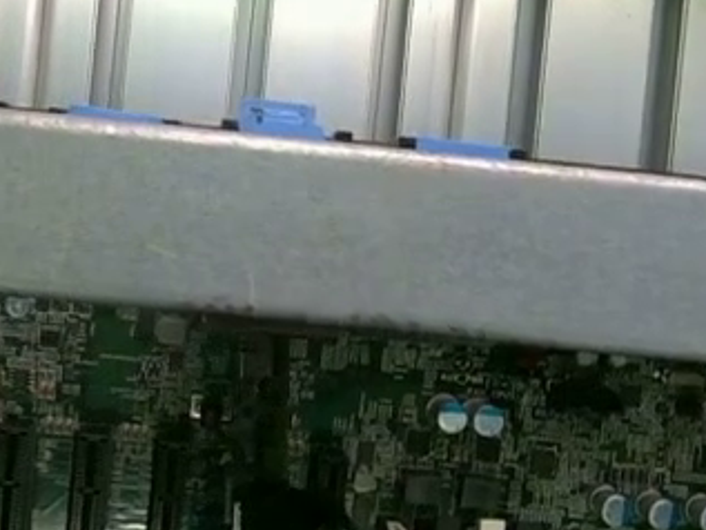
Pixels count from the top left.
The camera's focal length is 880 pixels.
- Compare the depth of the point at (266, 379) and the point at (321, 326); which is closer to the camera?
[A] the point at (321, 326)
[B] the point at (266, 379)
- [A] the point at (321, 326)
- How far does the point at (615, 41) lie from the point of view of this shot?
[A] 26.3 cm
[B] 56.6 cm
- [A] 26.3 cm
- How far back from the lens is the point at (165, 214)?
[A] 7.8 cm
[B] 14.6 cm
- [A] 7.8 cm
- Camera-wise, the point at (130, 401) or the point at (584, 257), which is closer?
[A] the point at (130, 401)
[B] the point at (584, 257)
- [B] the point at (584, 257)
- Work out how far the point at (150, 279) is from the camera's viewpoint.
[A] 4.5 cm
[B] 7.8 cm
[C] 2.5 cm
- [B] 7.8 cm
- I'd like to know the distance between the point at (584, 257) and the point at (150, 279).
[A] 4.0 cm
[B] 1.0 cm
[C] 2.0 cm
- [A] 4.0 cm
